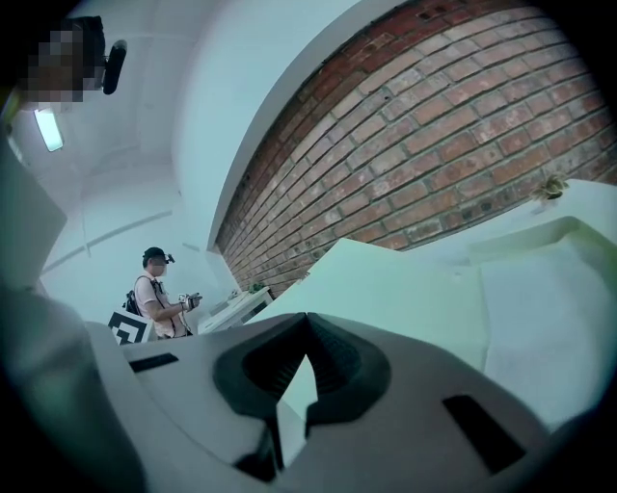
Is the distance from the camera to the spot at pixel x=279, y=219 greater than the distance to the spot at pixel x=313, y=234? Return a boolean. True
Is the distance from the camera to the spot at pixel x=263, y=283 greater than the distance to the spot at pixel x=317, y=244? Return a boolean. True
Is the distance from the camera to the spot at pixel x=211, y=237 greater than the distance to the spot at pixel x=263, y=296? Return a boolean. True
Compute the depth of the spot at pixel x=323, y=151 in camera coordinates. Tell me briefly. About 47.4 centimeters.
